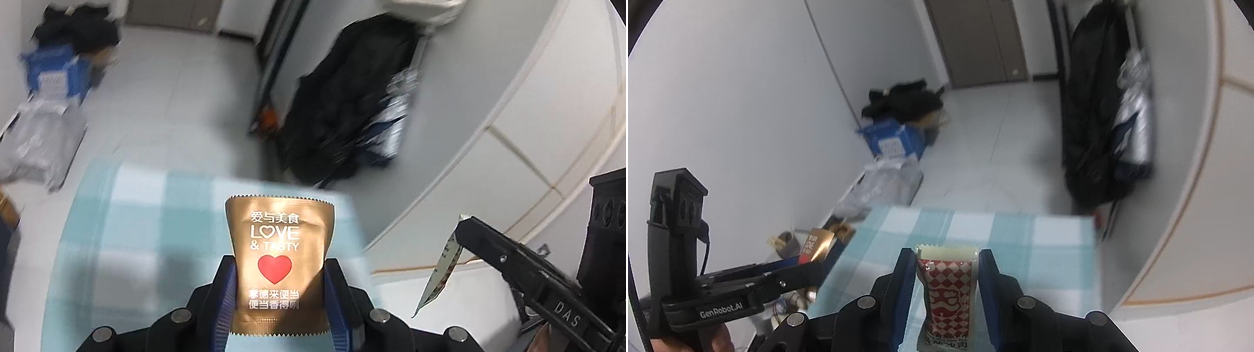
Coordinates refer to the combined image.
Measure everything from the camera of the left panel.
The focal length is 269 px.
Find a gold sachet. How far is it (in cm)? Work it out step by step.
Position in the image: (279, 252)
Endpoints: (278, 336), (279, 196)
Size in pixels = sqrt((279 - 278)^2 + (336 - 196)^2) = 140 px
Actual size: about 6.7 cm
Depth = focal length * actual size / size in pixels = 269 * 6.7 / 140 = 12.9 cm
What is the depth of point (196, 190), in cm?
38.3
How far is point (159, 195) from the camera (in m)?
0.354
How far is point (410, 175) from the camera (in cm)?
50.1
